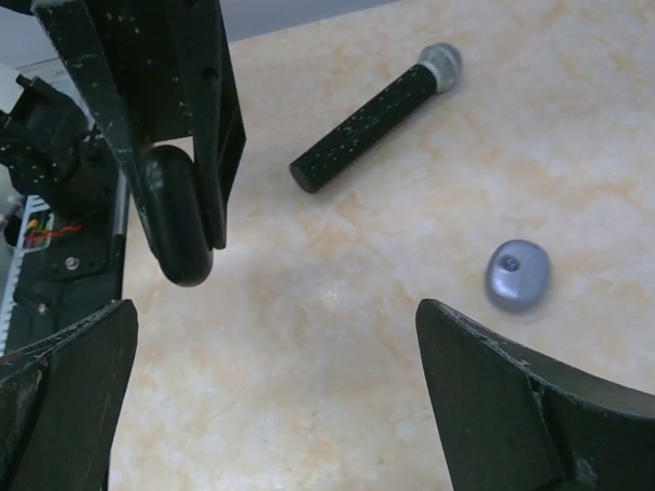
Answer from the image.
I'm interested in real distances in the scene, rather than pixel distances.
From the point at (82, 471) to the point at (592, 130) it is 21.2 inches.
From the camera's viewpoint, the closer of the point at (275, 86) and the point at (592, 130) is the point at (592, 130).
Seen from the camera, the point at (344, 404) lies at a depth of 15.0 inches.
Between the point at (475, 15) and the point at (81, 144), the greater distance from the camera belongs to the point at (475, 15).
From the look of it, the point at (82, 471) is 4.0 inches from the camera.
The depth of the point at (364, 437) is 14.4 inches.
